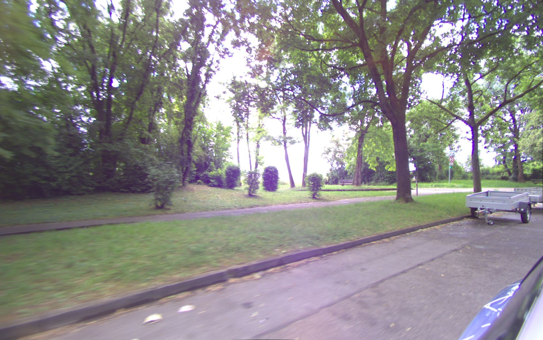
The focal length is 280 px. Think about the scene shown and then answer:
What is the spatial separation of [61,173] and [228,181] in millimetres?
9331

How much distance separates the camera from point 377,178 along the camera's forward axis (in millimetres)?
39205

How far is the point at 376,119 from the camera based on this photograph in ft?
50.1

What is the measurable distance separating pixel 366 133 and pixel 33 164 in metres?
25.4

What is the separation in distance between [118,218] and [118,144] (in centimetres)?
525

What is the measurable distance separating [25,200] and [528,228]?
640 inches

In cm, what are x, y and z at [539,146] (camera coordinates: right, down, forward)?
(2510, -183, 2598)

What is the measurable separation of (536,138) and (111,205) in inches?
1396

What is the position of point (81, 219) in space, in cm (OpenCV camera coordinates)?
(-570, 155, 856)

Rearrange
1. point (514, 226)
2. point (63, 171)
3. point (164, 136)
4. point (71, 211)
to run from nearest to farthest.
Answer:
point (514, 226)
point (71, 211)
point (63, 171)
point (164, 136)

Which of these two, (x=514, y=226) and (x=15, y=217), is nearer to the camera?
(x=514, y=226)

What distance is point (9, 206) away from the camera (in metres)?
9.53

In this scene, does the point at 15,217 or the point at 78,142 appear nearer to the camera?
the point at 15,217

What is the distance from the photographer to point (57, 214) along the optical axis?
29.1 feet

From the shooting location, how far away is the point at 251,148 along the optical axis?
3650 centimetres

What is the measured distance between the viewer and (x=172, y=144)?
59.4 feet

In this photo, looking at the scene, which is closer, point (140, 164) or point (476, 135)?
point (140, 164)

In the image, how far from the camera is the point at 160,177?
1075 cm

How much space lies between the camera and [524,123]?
3245 cm

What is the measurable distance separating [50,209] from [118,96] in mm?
6076

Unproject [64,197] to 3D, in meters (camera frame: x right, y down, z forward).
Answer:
(-8.38, 1.20, 11.55)

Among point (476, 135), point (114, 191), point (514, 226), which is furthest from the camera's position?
point (476, 135)

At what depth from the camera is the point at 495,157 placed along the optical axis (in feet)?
172
